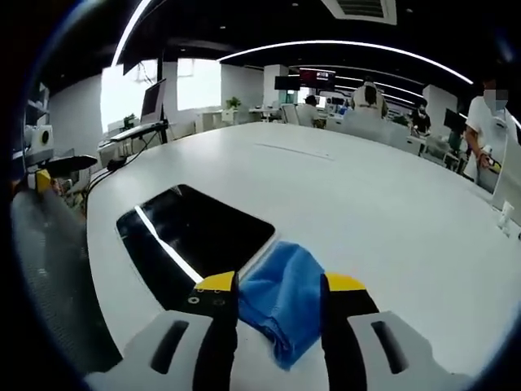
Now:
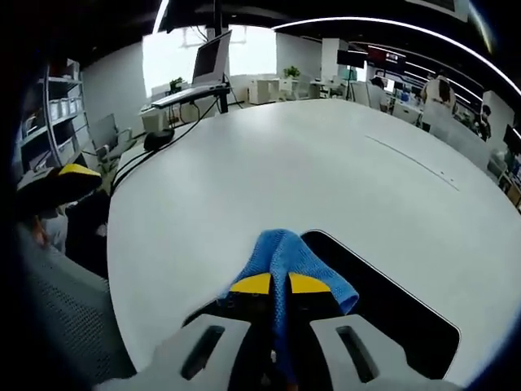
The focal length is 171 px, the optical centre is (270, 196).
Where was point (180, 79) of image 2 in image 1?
[132, 115]
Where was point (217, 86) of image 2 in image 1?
[156, 123]
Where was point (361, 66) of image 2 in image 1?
[297, 88]
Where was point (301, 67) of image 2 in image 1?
[244, 96]
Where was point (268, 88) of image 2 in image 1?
[213, 120]
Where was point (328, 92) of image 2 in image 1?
[267, 117]
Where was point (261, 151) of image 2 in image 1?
[174, 162]
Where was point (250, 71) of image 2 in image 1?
[196, 105]
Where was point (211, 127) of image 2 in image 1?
[151, 154]
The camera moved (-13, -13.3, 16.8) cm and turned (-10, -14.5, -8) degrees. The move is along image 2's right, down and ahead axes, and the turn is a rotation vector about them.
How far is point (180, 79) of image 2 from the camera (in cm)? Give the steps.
Same point in image 1: (132, 115)
Lens distortion: too large to triangulate
Estimated depth ≈ 196.8 cm
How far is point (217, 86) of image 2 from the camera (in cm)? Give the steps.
Same point in image 1: (156, 123)
Lens distortion: too large to triangulate
Estimated depth ≈ 52.6 cm
